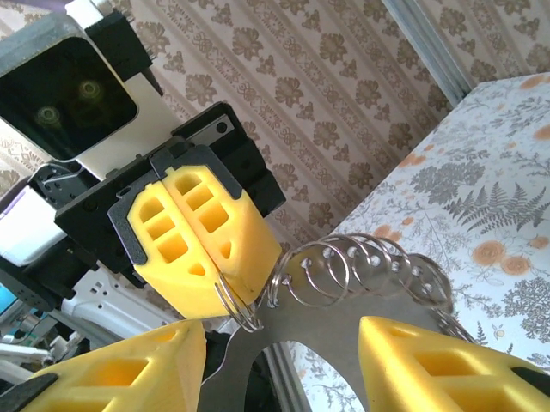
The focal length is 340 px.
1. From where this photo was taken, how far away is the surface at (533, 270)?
approx. 0.381 m
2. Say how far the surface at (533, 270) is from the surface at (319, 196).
approx. 0.502 m
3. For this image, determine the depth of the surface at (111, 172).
approx. 0.166 m
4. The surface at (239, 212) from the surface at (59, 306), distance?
approx. 0.415 m
